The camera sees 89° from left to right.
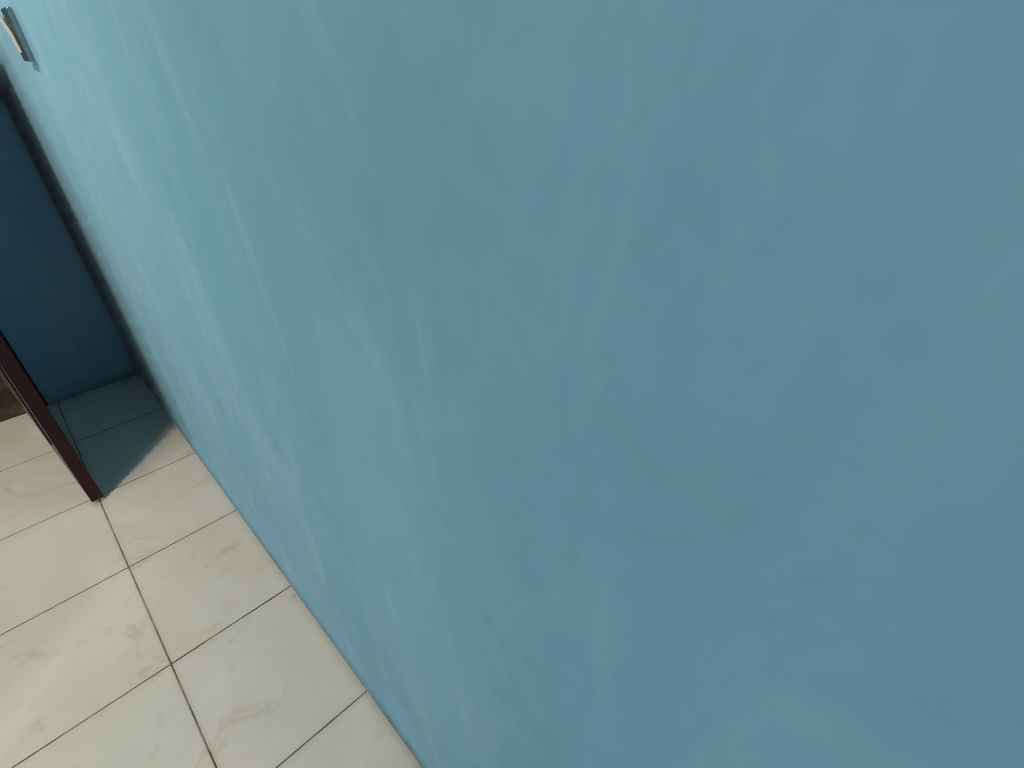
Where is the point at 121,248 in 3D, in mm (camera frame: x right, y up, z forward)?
(-892, 310, 1189)

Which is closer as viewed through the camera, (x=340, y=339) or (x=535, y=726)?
(x=340, y=339)

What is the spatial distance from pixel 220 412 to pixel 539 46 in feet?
3.73

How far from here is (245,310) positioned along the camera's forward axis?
0.65 metres

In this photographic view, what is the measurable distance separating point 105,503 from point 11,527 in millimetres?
257

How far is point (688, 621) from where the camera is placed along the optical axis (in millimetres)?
272

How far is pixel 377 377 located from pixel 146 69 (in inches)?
17.08

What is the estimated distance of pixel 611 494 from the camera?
27.5cm

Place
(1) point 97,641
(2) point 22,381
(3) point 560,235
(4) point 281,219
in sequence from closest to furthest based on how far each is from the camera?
(3) point 560,235, (4) point 281,219, (1) point 97,641, (2) point 22,381

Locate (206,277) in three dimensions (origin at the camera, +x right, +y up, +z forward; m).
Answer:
(-0.423, 0.148, 0.721)

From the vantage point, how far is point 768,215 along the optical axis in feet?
0.54

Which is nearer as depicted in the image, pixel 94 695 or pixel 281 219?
pixel 281 219

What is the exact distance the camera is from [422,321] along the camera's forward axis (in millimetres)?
344

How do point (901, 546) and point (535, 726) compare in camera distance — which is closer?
point (901, 546)

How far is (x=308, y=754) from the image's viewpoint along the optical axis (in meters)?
1.12

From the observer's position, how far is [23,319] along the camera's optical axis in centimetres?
204.5

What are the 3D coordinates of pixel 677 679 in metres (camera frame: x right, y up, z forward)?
(0.095, -0.170, 0.300)

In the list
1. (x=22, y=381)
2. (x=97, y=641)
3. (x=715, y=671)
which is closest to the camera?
(x=715, y=671)

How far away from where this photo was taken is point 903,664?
19.3 cm

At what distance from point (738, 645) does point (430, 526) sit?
300 mm

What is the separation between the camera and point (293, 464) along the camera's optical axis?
806 mm

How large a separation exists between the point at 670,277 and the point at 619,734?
1.149ft

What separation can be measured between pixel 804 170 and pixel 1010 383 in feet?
0.26
